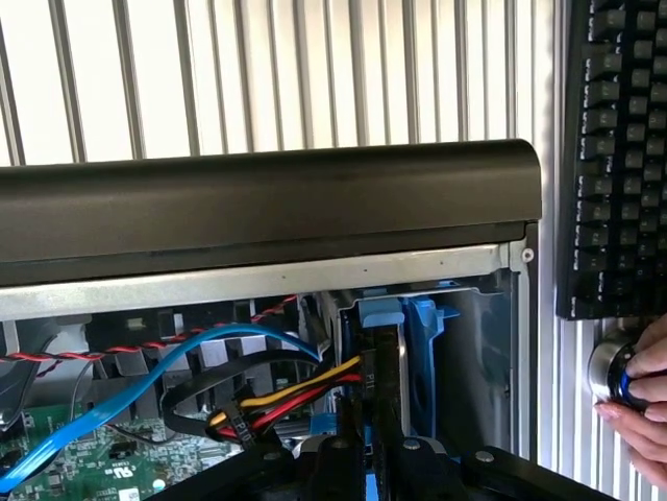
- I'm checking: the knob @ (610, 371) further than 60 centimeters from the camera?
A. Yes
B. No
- B. No
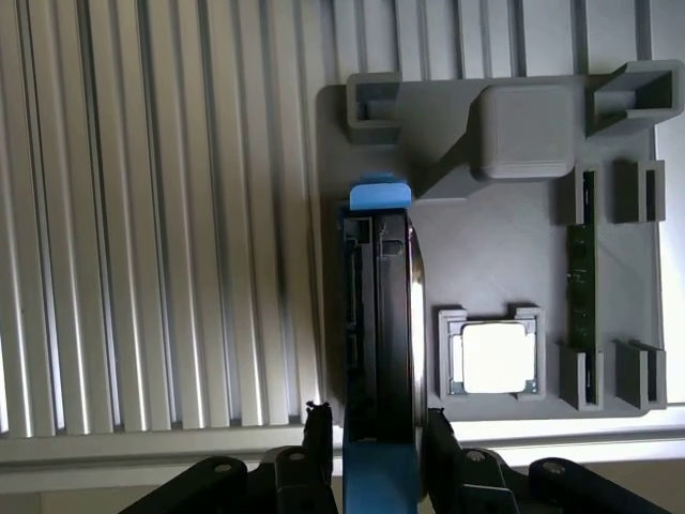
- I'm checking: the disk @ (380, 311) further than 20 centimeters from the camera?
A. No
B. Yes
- A. No
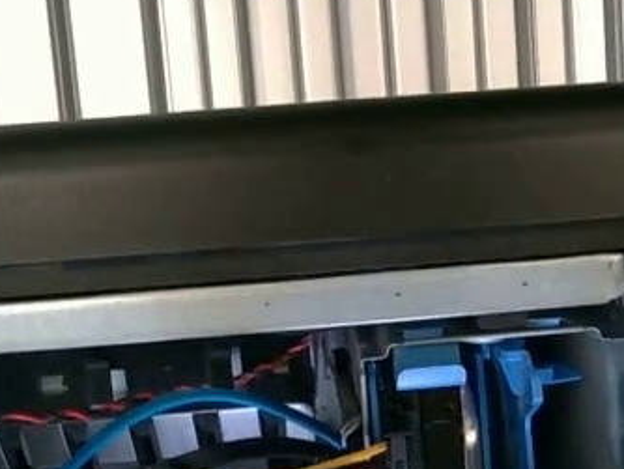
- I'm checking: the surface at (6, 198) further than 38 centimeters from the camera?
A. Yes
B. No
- B. No
